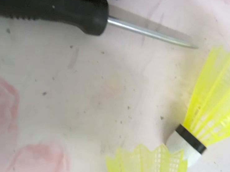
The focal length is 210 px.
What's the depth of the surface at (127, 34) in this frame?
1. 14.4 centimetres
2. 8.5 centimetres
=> 1.
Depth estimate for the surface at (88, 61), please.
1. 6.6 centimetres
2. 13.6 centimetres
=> 2.
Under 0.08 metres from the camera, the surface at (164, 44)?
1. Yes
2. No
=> 2.
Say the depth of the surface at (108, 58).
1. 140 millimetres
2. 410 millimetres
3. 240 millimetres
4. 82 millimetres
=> 1.
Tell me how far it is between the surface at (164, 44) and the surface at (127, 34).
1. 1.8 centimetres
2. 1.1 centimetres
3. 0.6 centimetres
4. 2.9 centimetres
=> 4.
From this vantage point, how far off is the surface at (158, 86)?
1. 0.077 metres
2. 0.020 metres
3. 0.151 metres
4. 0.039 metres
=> 3.
